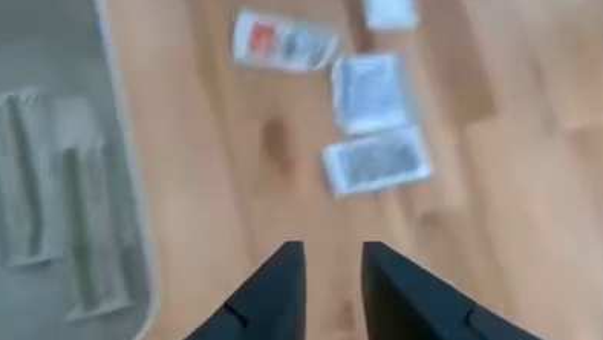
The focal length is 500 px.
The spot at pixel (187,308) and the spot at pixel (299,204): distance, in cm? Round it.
Straight line: 8 cm.
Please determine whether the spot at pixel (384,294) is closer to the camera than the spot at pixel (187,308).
Yes.
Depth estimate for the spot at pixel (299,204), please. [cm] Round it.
Looks like 28 cm.
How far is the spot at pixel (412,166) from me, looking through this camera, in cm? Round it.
I'd say 30 cm.
